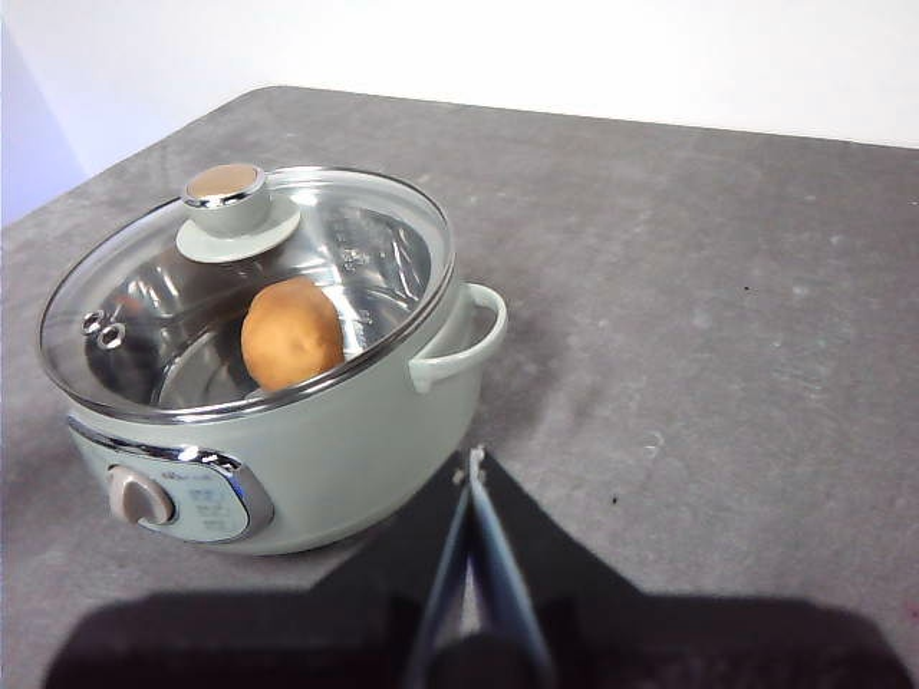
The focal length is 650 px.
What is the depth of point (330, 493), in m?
0.348
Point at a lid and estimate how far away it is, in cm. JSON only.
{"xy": [246, 287], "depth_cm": 45.8}
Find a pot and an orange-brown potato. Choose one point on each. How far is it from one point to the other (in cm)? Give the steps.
Pot: pixel (309, 447), depth ≈ 32.5 cm
Orange-brown potato: pixel (290, 330), depth ≈ 39.4 cm
Offset in the image plane ≈ 6.6 cm
Depth offset = 39.4 - 32.5 = 6.9 cm
Total distance = √(offset in the image plane² + depth offset²) = √(6.6² + 6.9²) = 9.5 cm
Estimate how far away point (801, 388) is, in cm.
44.5
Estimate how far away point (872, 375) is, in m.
0.447
